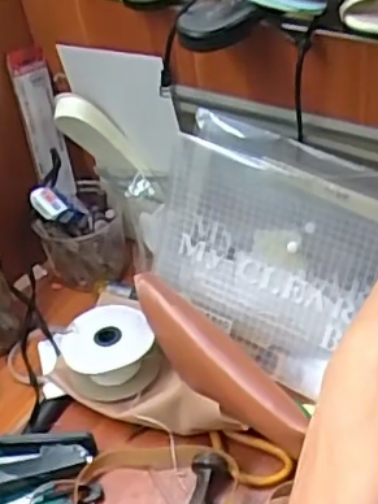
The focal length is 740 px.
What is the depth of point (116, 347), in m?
0.784
